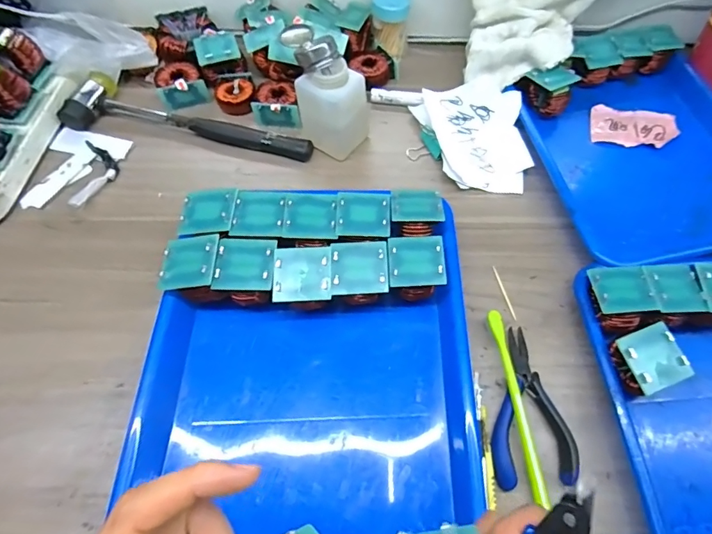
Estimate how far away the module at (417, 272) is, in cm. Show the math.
Opposite edges: (417, 236), (417, 300)
Real size ~ 5.7 cm
Size in the image = 300 - 236 = 64 px
Focal length ~ 430 px
Distance from the camera = focal length * real size / size in the image = 430 * 5.7 / 64 = 38.3 cm
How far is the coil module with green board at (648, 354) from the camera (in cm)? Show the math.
Opposite edges: (620, 376), (680, 348)
Real size ~ 5.4 cm
Size in the image = sqrt((680 - 620)**2 + (376 - 348)**2) = 66 px
Distance from the camera = focal length * real size / size in the image = 430 * 5.4 / 66 = 35.2 cm
